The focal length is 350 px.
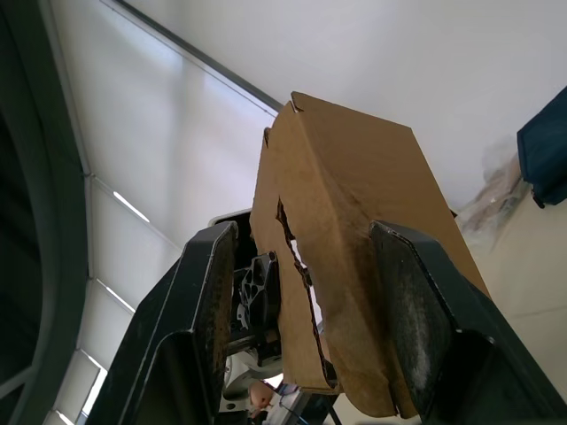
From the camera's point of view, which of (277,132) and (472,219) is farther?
(472,219)

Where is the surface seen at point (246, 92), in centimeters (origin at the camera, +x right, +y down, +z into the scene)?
(-11.6, -36.5, 109.5)

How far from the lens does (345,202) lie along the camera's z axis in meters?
0.11

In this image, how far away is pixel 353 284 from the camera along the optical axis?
9.2 cm

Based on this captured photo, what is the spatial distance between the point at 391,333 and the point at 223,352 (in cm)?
4.2

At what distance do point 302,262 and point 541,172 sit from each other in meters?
0.50

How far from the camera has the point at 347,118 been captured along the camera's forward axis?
138 millimetres

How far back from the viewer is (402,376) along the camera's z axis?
0.278 ft

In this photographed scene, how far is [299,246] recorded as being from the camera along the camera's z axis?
0.390 ft

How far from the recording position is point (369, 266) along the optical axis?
0.313 ft

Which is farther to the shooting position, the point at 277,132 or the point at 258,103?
the point at 258,103

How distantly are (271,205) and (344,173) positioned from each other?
1.70 inches

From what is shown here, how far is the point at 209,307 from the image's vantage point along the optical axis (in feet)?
0.22

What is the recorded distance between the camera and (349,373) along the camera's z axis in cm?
9.3

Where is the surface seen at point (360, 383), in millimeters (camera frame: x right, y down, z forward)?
(20, 46, 89)

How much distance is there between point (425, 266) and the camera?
0.222 ft

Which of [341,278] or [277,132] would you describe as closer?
[341,278]

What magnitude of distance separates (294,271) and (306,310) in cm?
1.7

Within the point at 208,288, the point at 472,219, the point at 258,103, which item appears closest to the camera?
the point at 208,288

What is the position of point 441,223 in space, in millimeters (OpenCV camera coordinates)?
(60, 6, 130)

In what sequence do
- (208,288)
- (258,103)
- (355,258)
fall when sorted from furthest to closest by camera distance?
(258,103), (355,258), (208,288)

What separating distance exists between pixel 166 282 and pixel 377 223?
5.4 centimetres

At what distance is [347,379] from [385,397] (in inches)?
0.47
